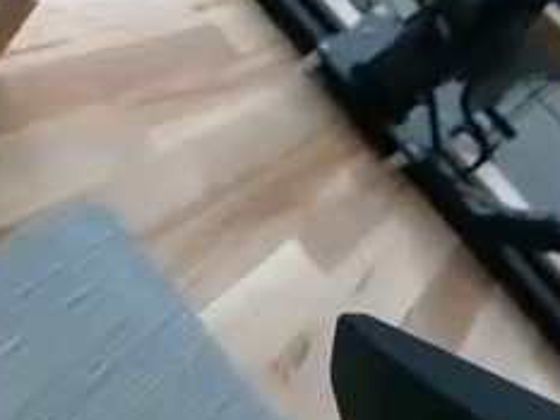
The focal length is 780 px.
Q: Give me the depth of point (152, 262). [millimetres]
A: 404
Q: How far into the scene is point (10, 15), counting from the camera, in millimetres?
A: 365
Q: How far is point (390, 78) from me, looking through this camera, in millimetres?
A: 670
